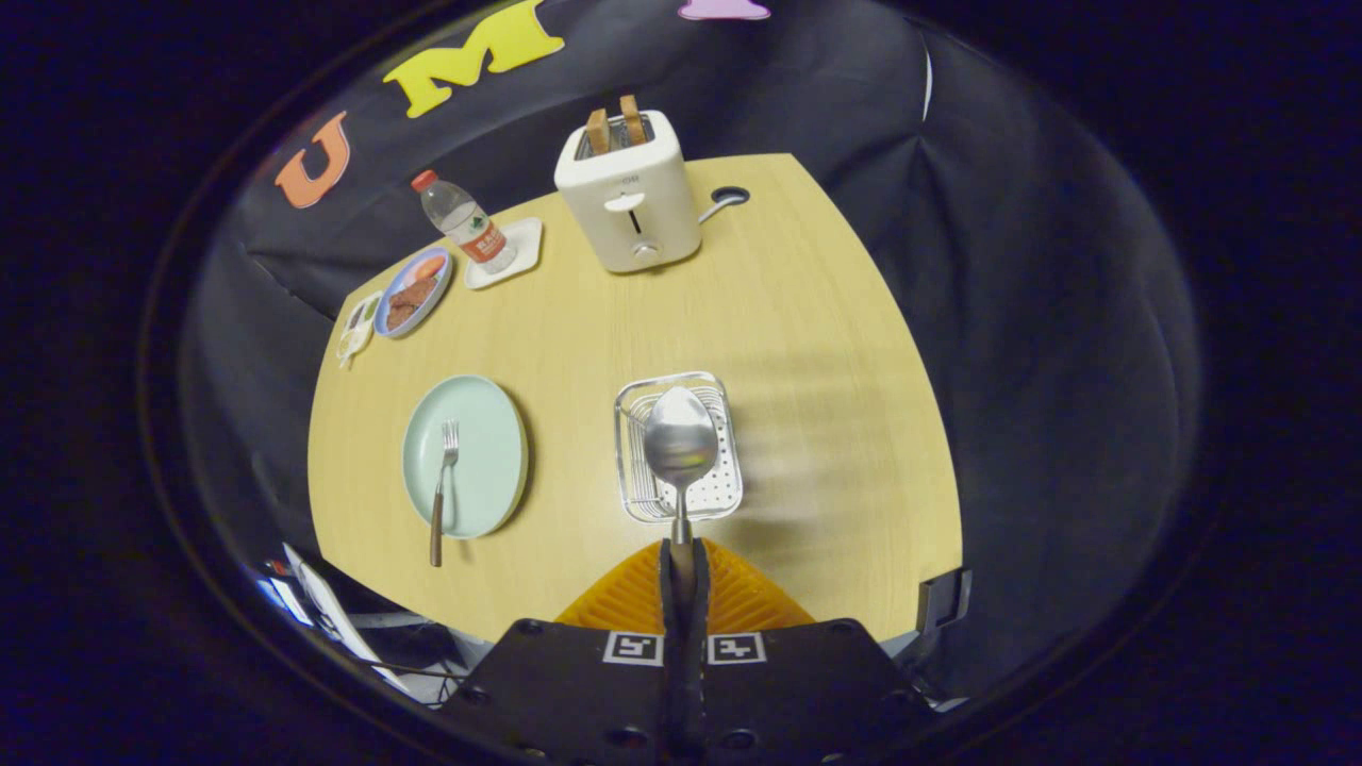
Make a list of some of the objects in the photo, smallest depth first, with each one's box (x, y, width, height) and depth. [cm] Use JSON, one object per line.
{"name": "white toaster", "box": [554, 111, 147, 161], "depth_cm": 26.9}
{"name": "plastic bottle", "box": [411, 169, 105, 104], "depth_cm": 28.1}
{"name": "light green plate", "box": [401, 376, 128, 162], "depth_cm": 30.7}
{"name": "white square coaster", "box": [464, 217, 79, 72], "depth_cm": 44.9}

